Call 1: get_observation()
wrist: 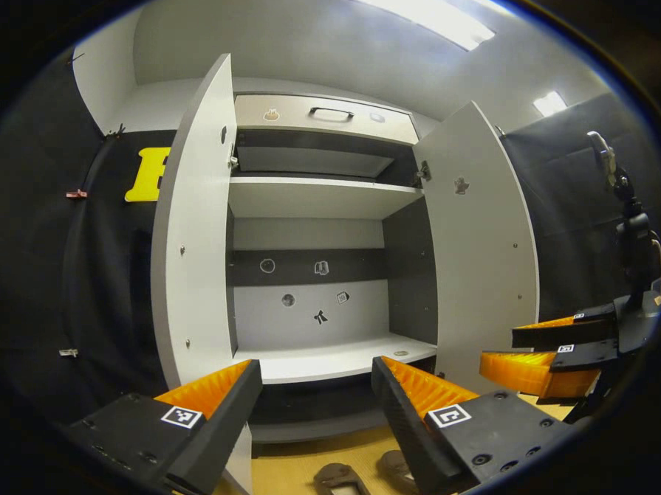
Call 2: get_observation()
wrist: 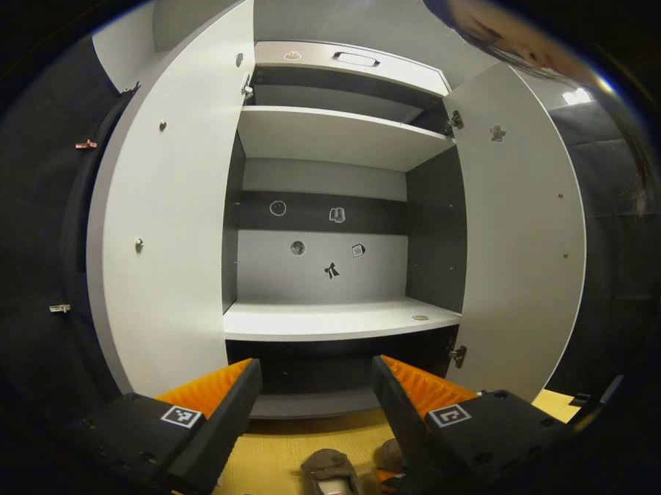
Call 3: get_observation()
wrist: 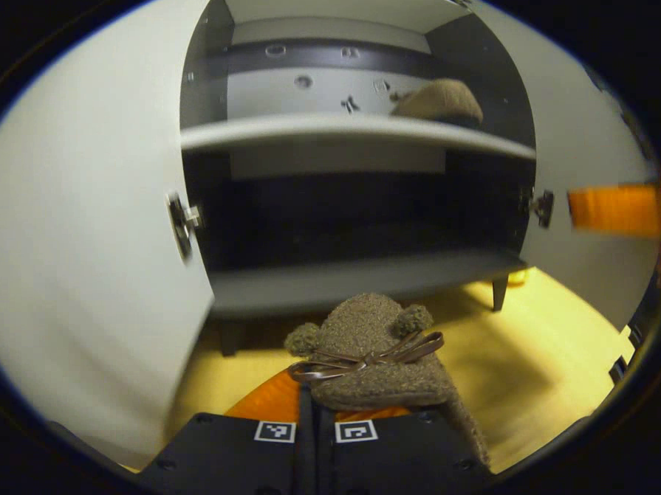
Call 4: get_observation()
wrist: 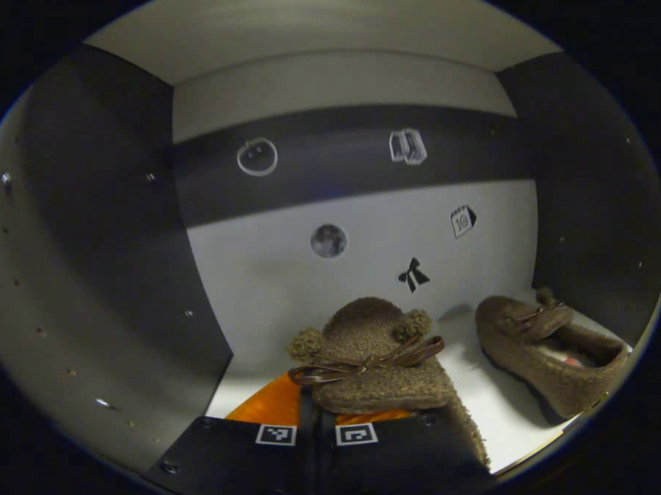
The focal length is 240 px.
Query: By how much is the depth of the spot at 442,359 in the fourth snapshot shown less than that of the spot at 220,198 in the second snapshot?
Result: 9.9 cm
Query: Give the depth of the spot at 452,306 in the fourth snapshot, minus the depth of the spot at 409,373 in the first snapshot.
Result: 17.4 cm
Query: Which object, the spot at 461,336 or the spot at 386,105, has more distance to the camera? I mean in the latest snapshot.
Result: the spot at 461,336
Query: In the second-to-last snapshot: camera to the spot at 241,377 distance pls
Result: approx. 26.2 cm
